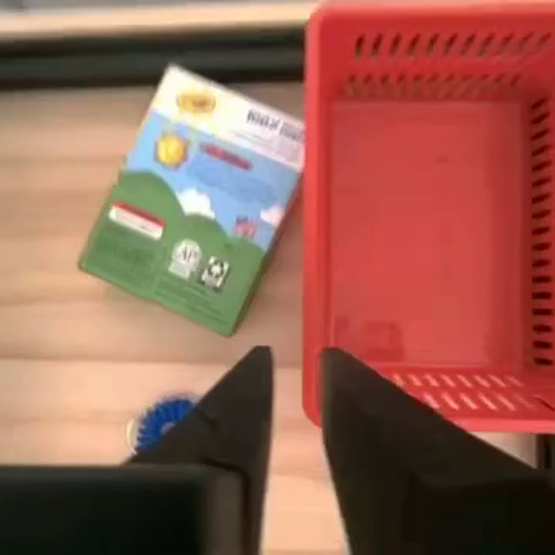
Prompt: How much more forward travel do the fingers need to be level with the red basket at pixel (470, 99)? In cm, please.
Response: 13.2

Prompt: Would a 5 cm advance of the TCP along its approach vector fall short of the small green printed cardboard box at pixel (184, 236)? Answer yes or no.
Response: yes

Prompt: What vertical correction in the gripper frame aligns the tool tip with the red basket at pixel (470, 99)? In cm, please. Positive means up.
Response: 5.4

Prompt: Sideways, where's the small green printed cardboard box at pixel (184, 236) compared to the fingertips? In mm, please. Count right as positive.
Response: -41

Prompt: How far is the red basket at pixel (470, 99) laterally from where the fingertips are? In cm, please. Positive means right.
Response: 8.2

